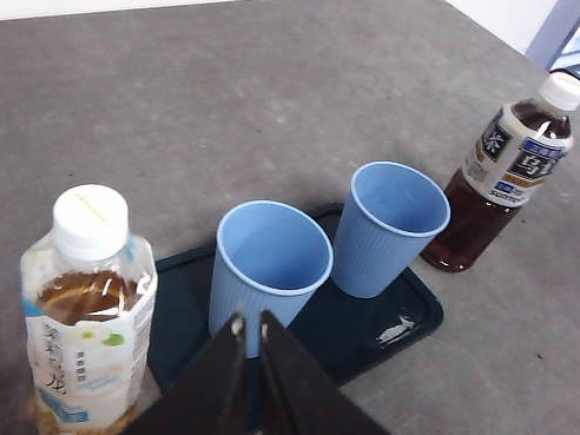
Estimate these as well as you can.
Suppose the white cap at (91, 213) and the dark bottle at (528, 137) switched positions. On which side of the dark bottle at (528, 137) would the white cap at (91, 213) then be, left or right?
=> Right
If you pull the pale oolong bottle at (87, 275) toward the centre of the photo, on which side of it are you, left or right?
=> Right
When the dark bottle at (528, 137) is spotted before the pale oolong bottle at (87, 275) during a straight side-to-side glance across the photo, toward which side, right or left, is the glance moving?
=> Left
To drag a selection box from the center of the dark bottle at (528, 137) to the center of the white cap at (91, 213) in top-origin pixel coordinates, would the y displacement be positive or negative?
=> Positive
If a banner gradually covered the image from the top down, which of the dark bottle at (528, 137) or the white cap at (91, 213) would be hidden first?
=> The dark bottle
